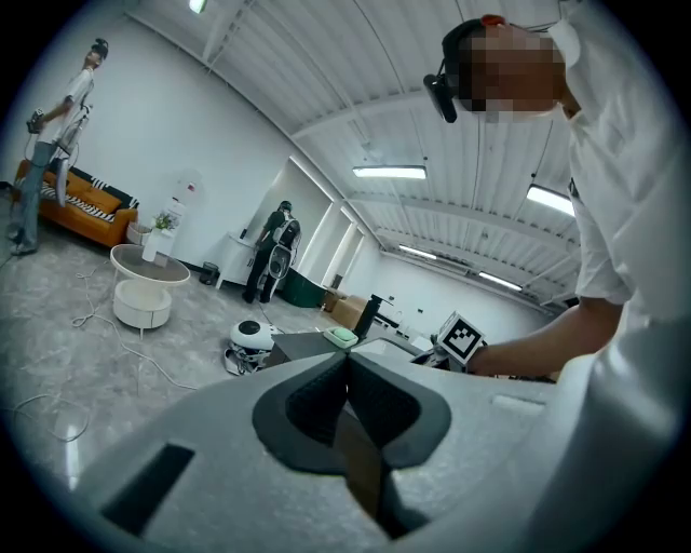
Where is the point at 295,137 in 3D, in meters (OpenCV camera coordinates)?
(-0.869, -2.336, 2.251)

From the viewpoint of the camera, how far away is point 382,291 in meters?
5.458

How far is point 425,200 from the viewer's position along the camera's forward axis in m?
2.769

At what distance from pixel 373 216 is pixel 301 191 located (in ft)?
7.063

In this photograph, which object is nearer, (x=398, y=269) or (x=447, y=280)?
(x=447, y=280)

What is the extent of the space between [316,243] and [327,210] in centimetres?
88.7

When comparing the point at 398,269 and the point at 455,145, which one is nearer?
the point at 455,145

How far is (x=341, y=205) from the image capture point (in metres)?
4.053

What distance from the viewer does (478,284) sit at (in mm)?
4134

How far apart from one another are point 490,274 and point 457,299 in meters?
1.348

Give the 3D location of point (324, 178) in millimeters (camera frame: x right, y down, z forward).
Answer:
(-493, -2179, 3414)

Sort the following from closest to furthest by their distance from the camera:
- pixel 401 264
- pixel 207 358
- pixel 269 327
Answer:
1. pixel 207 358
2. pixel 269 327
3. pixel 401 264

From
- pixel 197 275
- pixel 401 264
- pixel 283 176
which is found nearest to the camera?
pixel 197 275

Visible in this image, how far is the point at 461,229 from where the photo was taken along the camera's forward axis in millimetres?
2991

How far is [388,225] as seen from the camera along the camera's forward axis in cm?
455.7

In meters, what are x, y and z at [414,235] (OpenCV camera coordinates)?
(1.955, -1.081, 4.415)

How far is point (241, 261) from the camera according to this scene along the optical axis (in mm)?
2209

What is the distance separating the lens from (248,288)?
220.1 cm

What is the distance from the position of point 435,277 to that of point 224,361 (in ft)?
17.766

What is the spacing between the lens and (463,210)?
2.359m

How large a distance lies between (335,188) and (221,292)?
331.0cm

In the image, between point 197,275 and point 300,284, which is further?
point 300,284

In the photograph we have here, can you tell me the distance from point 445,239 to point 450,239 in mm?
144
